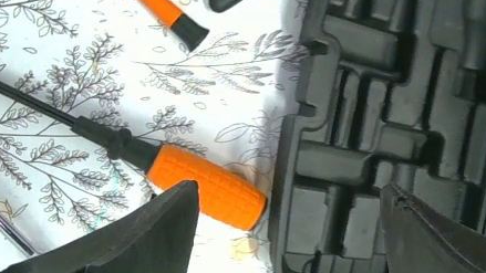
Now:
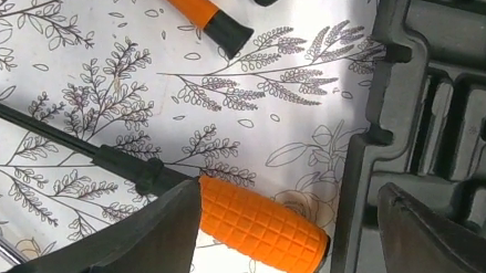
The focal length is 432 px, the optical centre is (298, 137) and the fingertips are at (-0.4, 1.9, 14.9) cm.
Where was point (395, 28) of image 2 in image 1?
[316, 30]
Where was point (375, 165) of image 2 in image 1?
[303, 134]
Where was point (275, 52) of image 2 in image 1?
[224, 50]
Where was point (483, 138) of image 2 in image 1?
[382, 119]
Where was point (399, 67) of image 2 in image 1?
[319, 59]
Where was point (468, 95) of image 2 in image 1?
[370, 85]
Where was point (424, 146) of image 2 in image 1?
[339, 121]
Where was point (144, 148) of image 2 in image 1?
[114, 122]
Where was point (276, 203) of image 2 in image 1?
[224, 173]
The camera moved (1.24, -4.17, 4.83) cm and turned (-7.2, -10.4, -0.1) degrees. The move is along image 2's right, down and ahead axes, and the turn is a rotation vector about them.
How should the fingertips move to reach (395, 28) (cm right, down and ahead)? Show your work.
In image 1: (316, 30)
Lens distortion: small
With the camera's turn undone = (316, 30) rotated by (7.2, 10.4, 0.1) degrees = (399, -33)
Shift in y = -33 - 28 = -61 px
Pixels from centre = -33 - 137 = -170 px
Depth = (focal length * move down - pixels from centre * move ahead) / shift = (432 * (-4.17) - (-170) * 4.83) / (-61) = (-1801.44 - (-821.1)) / (-61) = -980.34 / (-61) = 16.1 cm
Right of the camera = (x - centre x) * depth / focal length = (395 - 298) * 16.1 / 432 = 3.6 cm
Down from the camera = (y - centre y) * depth / focal length = (28 - 137) * 16.1 / 432 = -4.1 cm
From the fingertips = (right, down, depth) - fingertips = (3.6, -4.1, 16.1) - (-0.4, 1.9, 14.9) = (4.0, -6.0, 1.2) cm
If I closed now, would that point be between the fingertips? no
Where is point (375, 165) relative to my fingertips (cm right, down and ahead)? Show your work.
In image 1: (303, 134)
Lens distortion: small
With the camera's turn undone = (303, 134) rotated by (7.2, 10.4, 0.1) degrees = (383, 79)
Shift in y = 79 - 165 = -86 px
Pixels from centre = 79 - 137 = -58 px
Depth = (focal length * move down - pixels from centre * move ahead) / shift = (432 * (-4.17) - (-58) * 4.83) / (-86) = (-1801.44 - (-280.14)) / (-86) = -1521.3 / (-86) = 17.7 cm
Right of the camera = (x - centre x) * depth / focal length = (375 - 298) * 17.7 / 432 = 3.2 cm
Down from the camera = (y - centre y) * depth / focal length = (165 - 137) * 17.7 / 432 = 1.1 cm
From the fingertips = (right, down, depth) - fingertips = (3.2, 1.1, 17.7) - (-0.4, 1.9, 14.9) = (3.6, -0.8, 2.8) cm
If I closed now, would that point be between the fingertips? no
